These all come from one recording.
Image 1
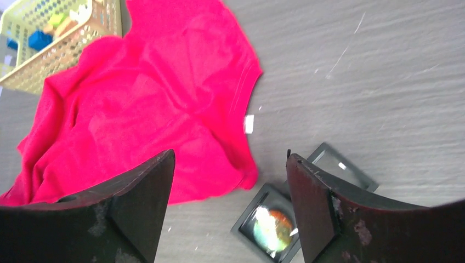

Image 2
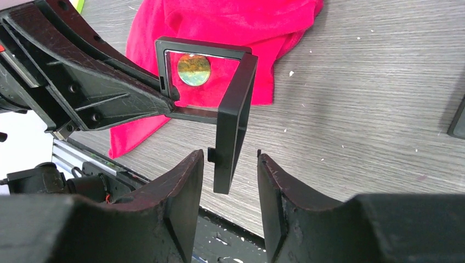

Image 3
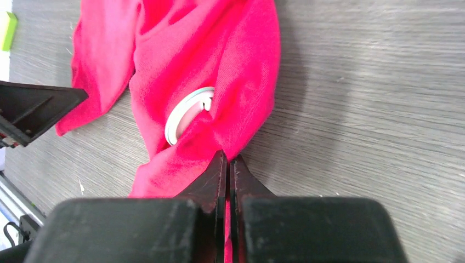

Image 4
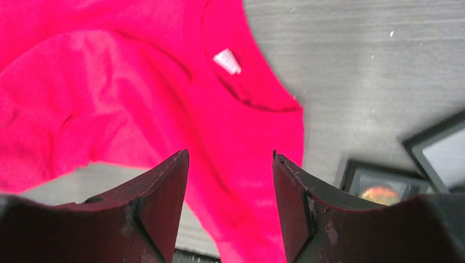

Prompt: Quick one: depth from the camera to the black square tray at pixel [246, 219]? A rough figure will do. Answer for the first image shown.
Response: About 11 in

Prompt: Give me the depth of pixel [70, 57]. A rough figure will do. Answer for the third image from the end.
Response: About 7 in

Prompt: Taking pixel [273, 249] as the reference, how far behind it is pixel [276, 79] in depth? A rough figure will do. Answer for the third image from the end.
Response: About 7 in

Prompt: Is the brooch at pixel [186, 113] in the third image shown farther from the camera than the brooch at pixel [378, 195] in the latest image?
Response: No

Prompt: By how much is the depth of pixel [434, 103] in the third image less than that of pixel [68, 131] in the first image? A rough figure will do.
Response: 12 in

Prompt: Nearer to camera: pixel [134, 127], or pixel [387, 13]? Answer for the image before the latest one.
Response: Pixel [387, 13]

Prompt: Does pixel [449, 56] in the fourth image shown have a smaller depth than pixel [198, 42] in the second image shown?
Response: No

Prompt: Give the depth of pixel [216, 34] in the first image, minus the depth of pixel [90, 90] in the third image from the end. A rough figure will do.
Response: 7 in

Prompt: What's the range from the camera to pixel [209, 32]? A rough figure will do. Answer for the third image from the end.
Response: About 10 in

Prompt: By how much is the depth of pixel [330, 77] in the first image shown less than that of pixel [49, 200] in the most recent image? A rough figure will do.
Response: 4 in

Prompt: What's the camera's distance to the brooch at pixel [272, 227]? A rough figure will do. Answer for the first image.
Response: About 10 in

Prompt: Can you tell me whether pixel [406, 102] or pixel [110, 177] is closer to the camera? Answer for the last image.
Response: Pixel [406, 102]

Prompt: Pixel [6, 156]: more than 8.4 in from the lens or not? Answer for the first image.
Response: Yes

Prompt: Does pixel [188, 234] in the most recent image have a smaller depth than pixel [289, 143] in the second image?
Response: No

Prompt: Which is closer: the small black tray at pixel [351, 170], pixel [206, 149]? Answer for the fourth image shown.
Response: The small black tray at pixel [351, 170]

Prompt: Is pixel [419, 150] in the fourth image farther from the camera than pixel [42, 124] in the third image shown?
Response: No

